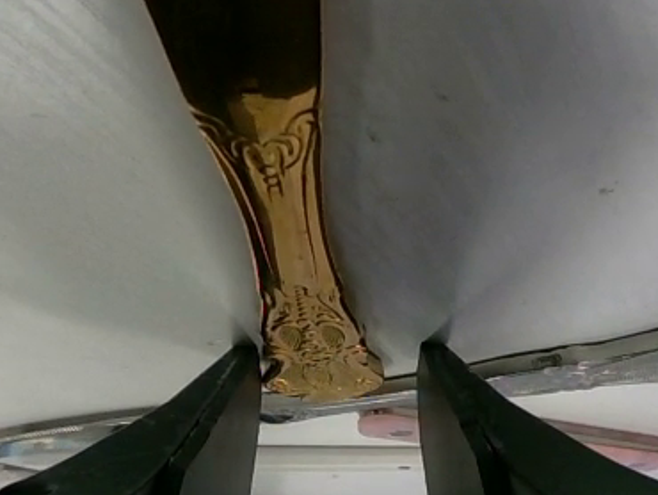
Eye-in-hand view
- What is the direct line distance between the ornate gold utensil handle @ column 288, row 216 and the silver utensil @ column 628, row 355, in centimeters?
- 8.9 cm
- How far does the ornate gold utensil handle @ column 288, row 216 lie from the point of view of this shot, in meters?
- 0.092 m
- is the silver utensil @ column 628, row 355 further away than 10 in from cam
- No
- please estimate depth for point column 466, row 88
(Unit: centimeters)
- 7.2 cm
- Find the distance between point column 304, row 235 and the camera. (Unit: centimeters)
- 9.6 cm
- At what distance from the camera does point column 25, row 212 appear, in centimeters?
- 9.6 cm
